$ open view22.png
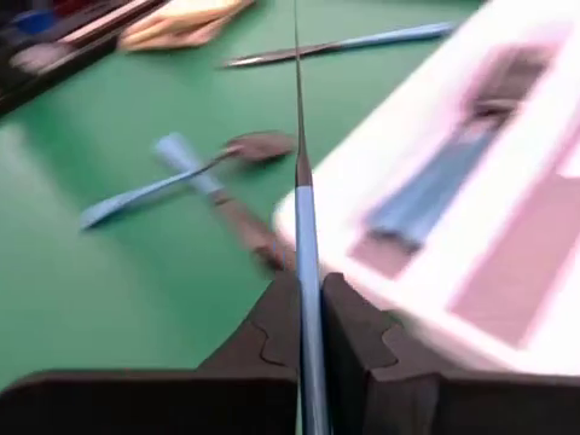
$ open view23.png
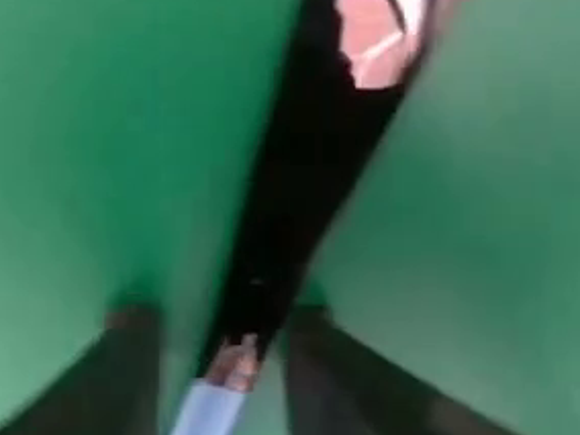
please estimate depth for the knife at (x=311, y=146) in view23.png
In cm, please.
9.6 cm

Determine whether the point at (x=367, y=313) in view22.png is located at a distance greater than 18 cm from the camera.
Nope

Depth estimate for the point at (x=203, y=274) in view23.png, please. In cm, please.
10.0 cm

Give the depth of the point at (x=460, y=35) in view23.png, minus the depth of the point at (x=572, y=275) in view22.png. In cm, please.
-8.9 cm

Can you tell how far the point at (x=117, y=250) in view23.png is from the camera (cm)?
9.7 cm

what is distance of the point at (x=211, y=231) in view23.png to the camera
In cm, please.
9.8 cm

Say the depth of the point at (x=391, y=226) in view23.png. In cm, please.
10.1 cm

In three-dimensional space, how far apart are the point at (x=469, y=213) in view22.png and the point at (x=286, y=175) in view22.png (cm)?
12.0 cm

